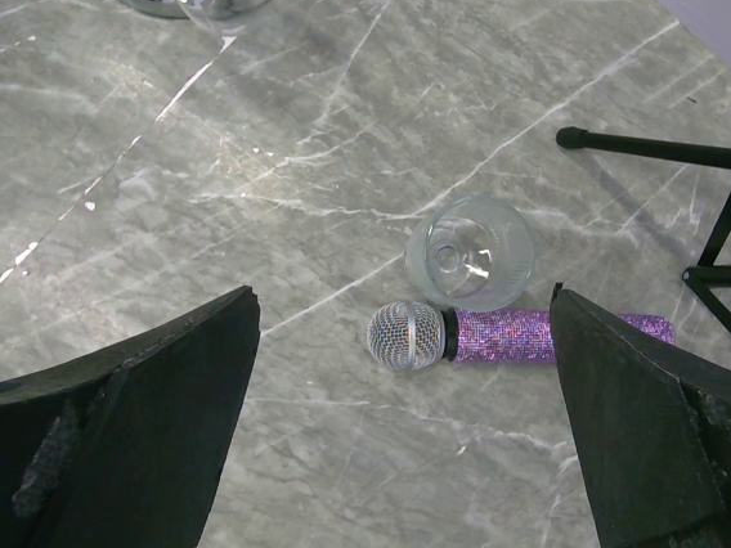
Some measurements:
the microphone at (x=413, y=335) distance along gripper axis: 9 centimeters
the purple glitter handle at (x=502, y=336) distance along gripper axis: 10 centimeters
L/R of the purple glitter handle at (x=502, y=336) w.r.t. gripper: right
